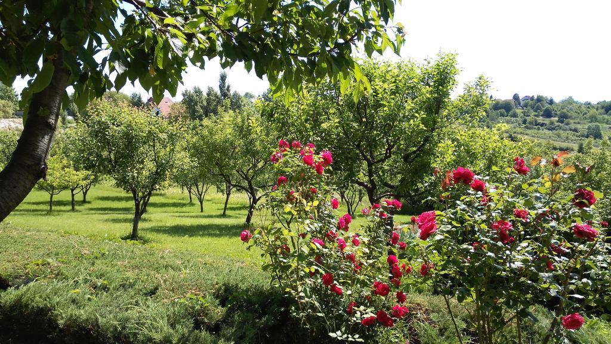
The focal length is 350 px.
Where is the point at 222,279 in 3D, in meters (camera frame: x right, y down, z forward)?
(-1.08, 1.40, 4.56)

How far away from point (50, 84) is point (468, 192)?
9.87 feet

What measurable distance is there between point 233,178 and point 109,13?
2239cm

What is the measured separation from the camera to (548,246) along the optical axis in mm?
2695

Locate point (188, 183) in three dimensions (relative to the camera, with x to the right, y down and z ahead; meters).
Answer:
(-10.69, 1.07, 32.06)

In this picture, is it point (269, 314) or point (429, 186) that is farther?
point (429, 186)

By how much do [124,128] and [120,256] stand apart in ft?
32.5

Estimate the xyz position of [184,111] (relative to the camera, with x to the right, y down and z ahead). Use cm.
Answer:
(-2229, -1117, 6456)

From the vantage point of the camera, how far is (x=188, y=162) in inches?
620

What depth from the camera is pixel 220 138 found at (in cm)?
2027

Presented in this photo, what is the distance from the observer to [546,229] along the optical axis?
2.74 metres

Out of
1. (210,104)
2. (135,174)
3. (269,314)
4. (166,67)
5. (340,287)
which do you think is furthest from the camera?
(210,104)

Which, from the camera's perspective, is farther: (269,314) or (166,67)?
(269,314)

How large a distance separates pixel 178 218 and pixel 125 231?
7826 mm

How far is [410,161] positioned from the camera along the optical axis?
33.5 feet

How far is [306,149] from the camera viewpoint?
4.06 m

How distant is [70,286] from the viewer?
4.28m

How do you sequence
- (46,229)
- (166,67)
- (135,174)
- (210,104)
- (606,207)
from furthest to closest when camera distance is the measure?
(210,104) → (135,174) → (46,229) → (606,207) → (166,67)

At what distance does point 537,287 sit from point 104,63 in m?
3.46

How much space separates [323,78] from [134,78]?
4.42 ft

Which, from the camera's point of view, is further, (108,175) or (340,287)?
(108,175)

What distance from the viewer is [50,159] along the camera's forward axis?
2614 cm

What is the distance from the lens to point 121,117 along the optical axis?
14.3 meters
